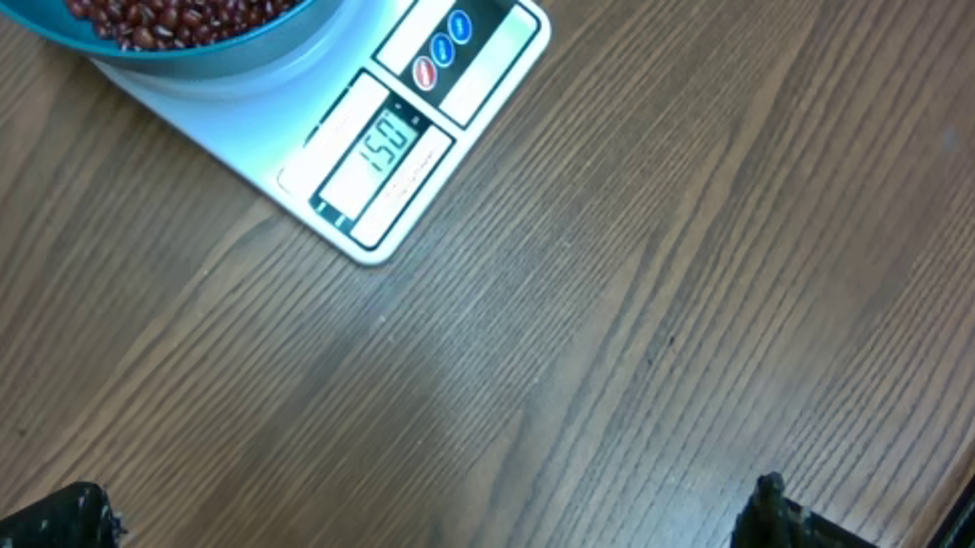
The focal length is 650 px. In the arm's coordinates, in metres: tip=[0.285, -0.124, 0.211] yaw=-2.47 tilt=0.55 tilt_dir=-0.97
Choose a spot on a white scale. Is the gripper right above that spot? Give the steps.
White scale: at (348, 125)
Spot straight below the gripper: (410, 404)
Gap right in the image ~ -0.031 m
Gap up in the image ~ 0.128 m
Image right, in the arm's axes = (cos(yaw), sin(yaw)) = (cos(-2.47), sin(-2.47)) = (-0.783, -0.622)
Image up, in the arm's axes = (-sin(yaw), cos(yaw)) = (0.622, -0.783)
Move = gap right * image right + gap up * image up = -0.031 * (-0.783, -0.622) + 0.128 * (0.622, -0.783) = (0.104, -0.081) m
New position = tip + move = (0.285, -0.124) + (0.104, -0.081) = (0.389, -0.205) m
Distance to move = sqrt(0.104**2 + (-0.081)**2) = 0.132 m
Lined up (within 0.02 m)? 0.132 >= 0.02, so no
